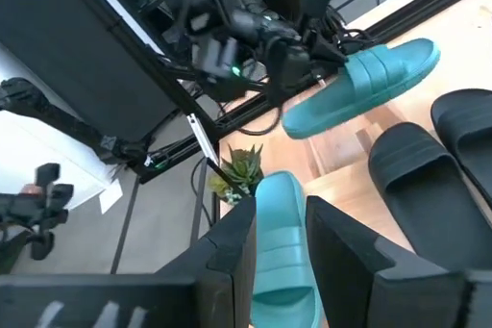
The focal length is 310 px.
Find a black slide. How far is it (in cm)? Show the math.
Pixel: (448, 208)
Edge pixels: (401, 226), (467, 188)
Apparent span = sqrt((467 - 401)**2 + (226 - 188)**2) = 76 px
True span ~ 8.2 cm
Distance = focal length * true span / apparent span = 310 * 8.2 / 76 = 33.4 cm
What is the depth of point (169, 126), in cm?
341.1
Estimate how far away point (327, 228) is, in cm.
8.2
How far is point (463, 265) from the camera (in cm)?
30.1
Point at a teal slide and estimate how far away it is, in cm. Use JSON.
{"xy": [285, 305], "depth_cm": 39.8}
